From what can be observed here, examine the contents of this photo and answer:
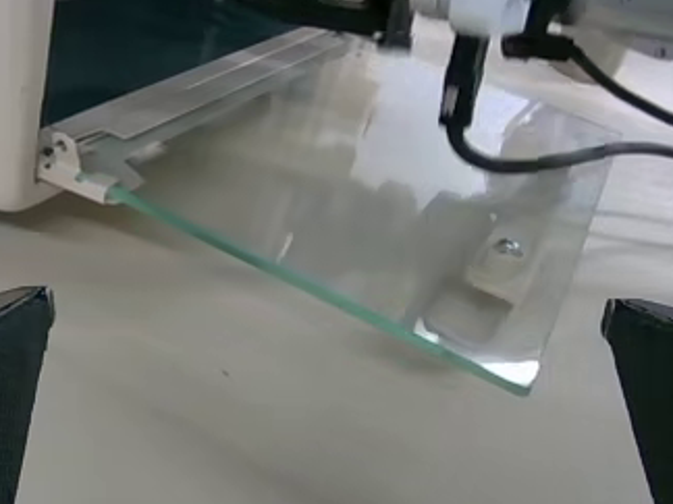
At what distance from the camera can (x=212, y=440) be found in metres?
0.216

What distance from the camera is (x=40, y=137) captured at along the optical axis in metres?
0.239

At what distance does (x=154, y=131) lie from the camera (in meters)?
0.267

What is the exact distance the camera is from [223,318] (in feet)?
0.845

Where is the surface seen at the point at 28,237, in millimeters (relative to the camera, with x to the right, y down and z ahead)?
(-103, -5, 267)

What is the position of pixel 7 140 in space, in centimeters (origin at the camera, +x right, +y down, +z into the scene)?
(-9.6, -3.3, 23.1)

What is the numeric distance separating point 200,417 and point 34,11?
4.66 inches

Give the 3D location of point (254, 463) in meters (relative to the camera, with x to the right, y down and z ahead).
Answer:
(-0.022, 0.055, 0.212)

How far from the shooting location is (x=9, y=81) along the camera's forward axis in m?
0.222

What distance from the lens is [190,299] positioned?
0.261 meters

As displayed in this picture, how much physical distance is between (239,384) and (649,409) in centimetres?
15.7

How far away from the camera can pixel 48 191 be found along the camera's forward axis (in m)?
0.251

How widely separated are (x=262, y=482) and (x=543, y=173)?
0.252 m

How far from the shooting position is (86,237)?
273 millimetres

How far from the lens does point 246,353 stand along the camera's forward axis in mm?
247
